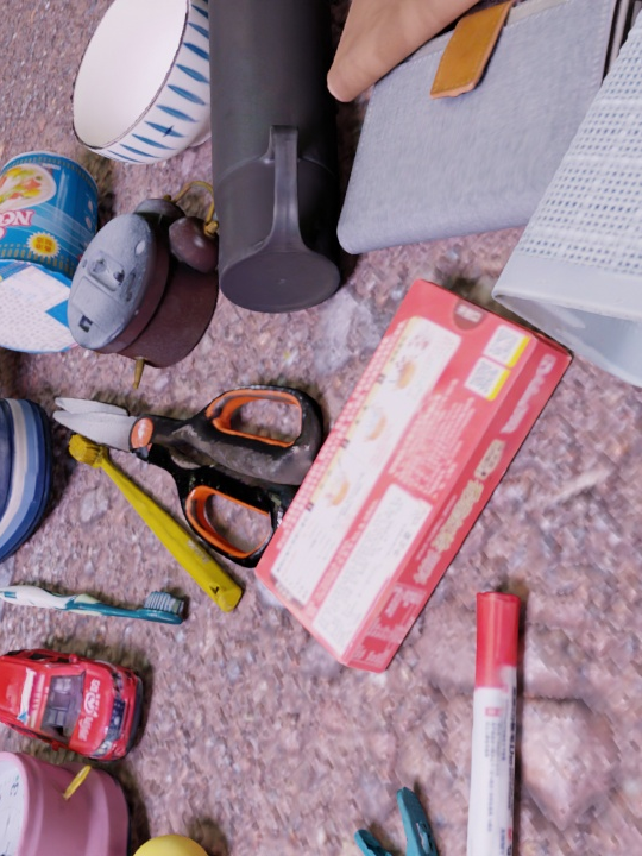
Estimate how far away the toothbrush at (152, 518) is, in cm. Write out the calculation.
Edges: (73, 436), (237, 605)
Actual span parallel to the image plane ≈ 13.1 cm
Apparent span = √((237 - 73)² + (605 - 436)²) = 235 px
Focal length ≈ 1090 px
Depth = focal length × actual span / apparent span = 1090 × 13.1 / 235 = 60.8 cm
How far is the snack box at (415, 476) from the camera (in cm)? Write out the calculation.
Edges: (497, 314), (316, 640)
Actual span parallel to the image plane ≈ 15.6 cm
Apparent span = √((497 - 316)² + (640 - 314)²) = 373 px
Depth = focal length × actual span / apparent span = 1090 × 15.6 / 373 = 45.6 cm
